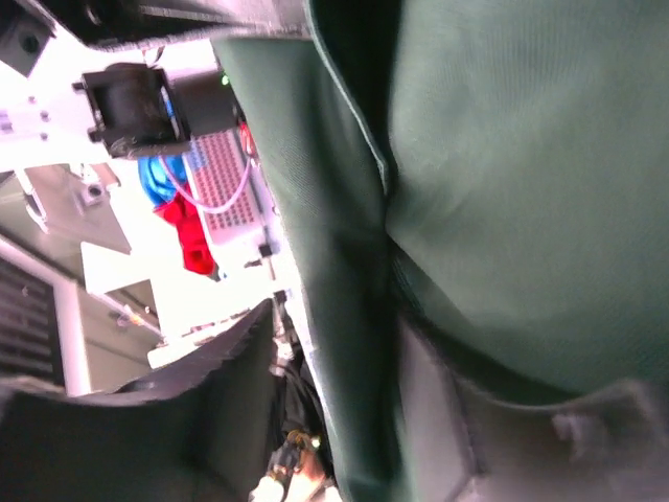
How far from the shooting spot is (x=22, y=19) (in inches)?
4.58

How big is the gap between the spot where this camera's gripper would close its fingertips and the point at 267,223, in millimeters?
651

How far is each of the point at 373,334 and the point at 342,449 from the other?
0.043m

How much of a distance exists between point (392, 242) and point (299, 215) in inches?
1.19

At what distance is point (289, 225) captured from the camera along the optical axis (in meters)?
0.130

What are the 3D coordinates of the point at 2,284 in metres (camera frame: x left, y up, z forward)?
(3.374, -0.296, 4.060)

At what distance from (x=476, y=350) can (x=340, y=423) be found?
0.062 m

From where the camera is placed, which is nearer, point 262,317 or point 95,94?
point 262,317

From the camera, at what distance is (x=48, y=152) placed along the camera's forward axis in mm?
365

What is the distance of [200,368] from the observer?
0.085 m

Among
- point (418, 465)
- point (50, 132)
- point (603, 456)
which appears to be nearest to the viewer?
point (603, 456)

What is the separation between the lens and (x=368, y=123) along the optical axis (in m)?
0.109

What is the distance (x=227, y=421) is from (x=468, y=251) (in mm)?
68

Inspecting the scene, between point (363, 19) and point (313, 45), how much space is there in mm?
14

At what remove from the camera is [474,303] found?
9.8 centimetres

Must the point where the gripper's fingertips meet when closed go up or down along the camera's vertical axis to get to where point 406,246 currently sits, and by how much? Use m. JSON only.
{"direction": "up", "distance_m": 0.022}

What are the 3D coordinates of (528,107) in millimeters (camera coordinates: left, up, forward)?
(-29, 23, 63)

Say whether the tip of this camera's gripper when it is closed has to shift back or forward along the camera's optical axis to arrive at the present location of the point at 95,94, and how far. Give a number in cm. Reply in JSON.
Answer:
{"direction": "forward", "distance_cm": 22.0}

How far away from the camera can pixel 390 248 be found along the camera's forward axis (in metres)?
0.130

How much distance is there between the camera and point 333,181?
0.121 metres

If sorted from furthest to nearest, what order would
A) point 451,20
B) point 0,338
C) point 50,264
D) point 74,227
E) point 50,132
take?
point 50,264
point 0,338
point 74,227
point 50,132
point 451,20

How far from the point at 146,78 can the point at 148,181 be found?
0.422m

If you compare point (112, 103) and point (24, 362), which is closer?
point (112, 103)

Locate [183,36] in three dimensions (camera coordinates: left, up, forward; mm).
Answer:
(46, 65, 120)

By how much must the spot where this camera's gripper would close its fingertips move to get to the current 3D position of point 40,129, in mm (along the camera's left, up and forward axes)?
(257, 129, 202)

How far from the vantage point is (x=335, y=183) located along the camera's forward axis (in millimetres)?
121

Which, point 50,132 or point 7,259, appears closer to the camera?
point 50,132
